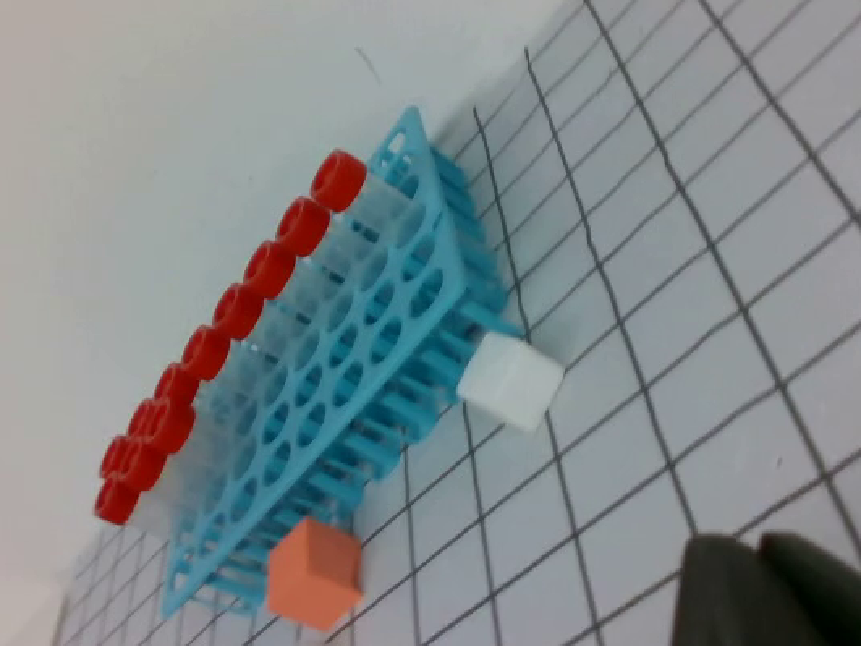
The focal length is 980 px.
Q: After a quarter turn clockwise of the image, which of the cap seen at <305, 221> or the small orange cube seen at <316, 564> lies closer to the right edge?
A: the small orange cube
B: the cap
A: B
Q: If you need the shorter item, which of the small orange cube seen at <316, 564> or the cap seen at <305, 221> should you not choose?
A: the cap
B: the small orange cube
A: B
